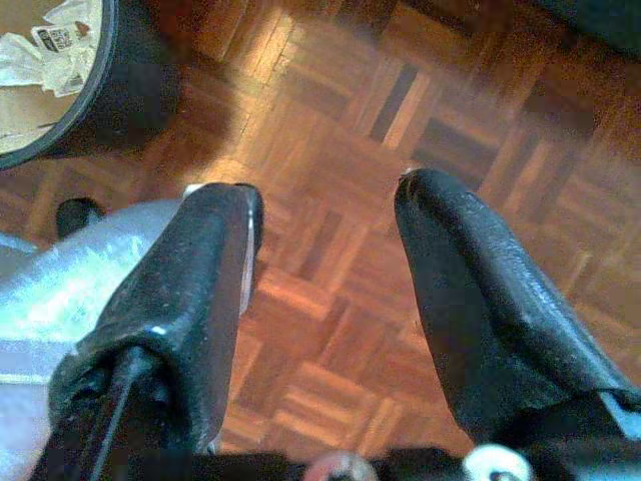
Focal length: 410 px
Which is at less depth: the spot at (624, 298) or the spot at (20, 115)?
the spot at (20, 115)
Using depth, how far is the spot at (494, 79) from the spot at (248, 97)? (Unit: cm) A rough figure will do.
39 centimeters
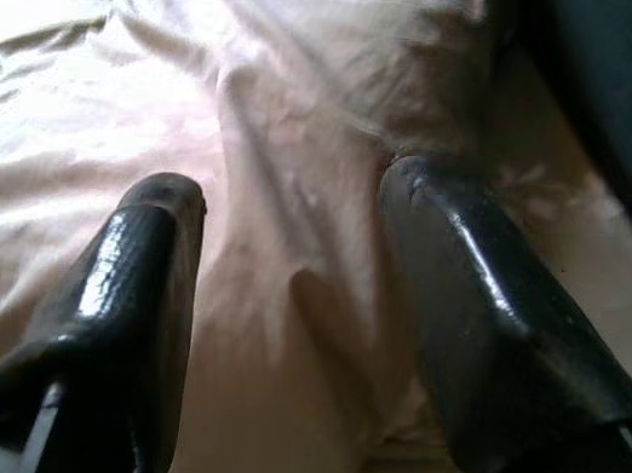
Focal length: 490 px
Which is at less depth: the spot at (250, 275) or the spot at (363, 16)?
the spot at (250, 275)
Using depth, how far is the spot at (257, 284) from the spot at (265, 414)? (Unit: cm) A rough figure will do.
5 centimeters
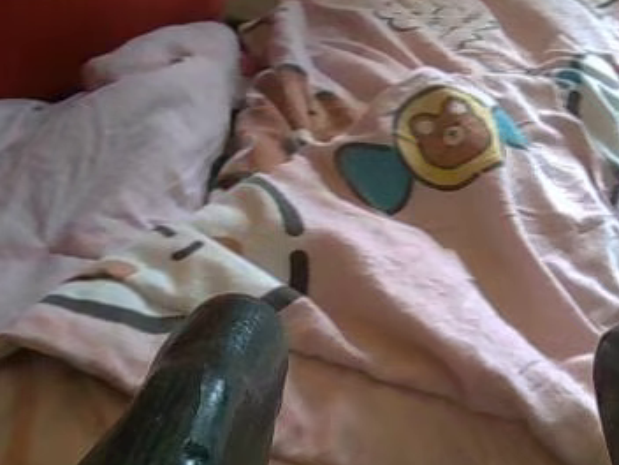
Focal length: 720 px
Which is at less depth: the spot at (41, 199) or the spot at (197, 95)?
the spot at (41, 199)
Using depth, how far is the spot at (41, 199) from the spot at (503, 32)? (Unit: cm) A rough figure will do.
55 centimeters
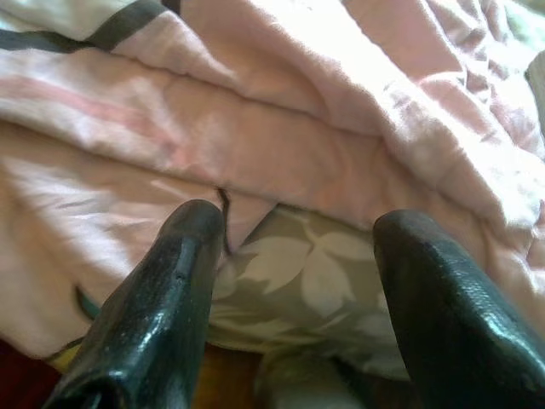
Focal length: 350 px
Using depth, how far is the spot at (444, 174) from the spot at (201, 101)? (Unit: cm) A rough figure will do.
12 centimeters
